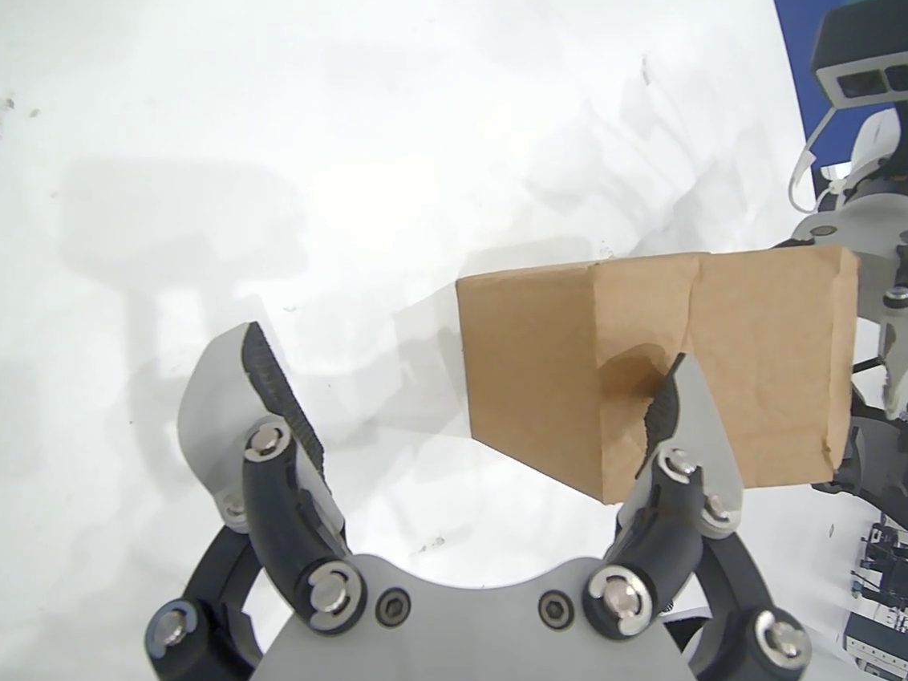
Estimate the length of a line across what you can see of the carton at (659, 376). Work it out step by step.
Actual size ≈ 14.7 cm
Endpoints: (467, 395), (853, 358)
Size in the image = √((853 − 467)² + (395 − 358)²) = 388 px
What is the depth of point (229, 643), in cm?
6.5
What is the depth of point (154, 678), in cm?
12.3
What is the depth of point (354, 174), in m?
0.15
